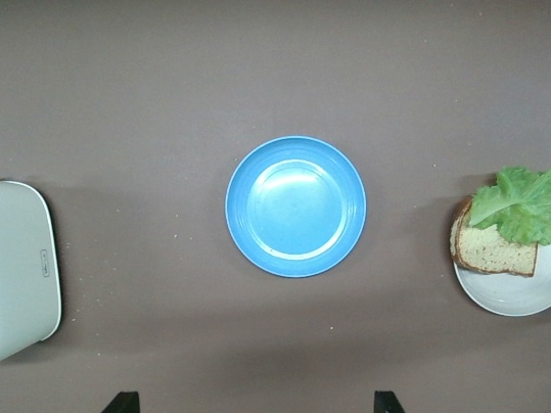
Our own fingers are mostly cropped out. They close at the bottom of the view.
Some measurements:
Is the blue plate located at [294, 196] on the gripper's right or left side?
right
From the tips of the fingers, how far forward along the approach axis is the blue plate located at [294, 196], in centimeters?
42.2
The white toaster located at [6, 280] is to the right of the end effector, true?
no
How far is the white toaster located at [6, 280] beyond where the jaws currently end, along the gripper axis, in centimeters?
29.4
